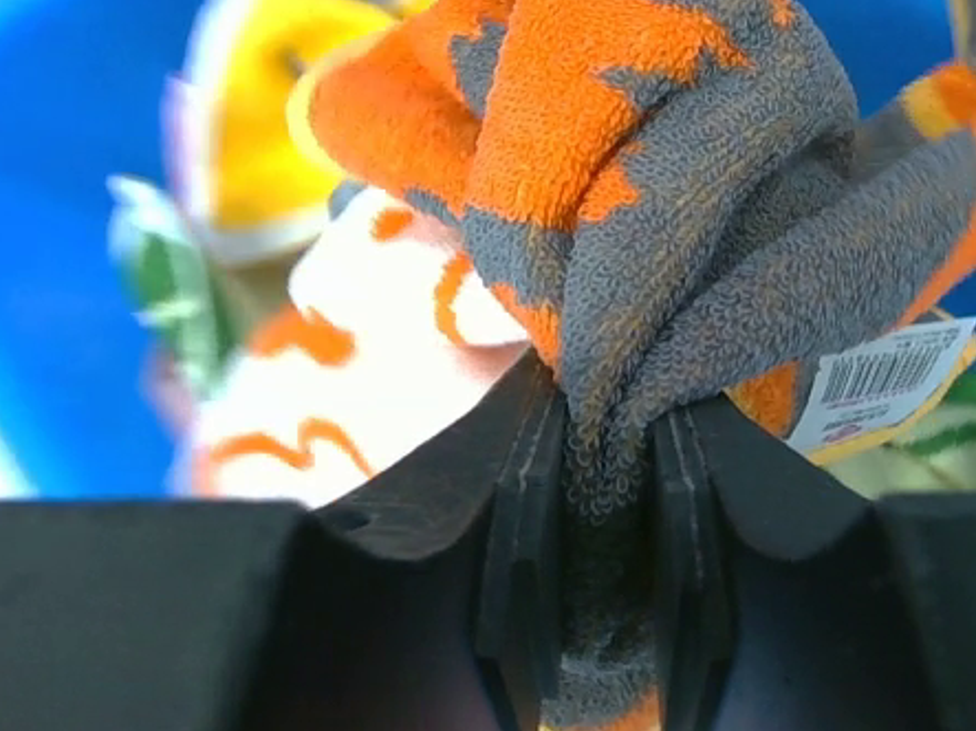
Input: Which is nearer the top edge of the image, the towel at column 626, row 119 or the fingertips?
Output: the towel at column 626, row 119
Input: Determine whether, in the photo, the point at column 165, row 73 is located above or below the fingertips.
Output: above
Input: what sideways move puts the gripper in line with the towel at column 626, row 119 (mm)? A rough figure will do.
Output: right 5
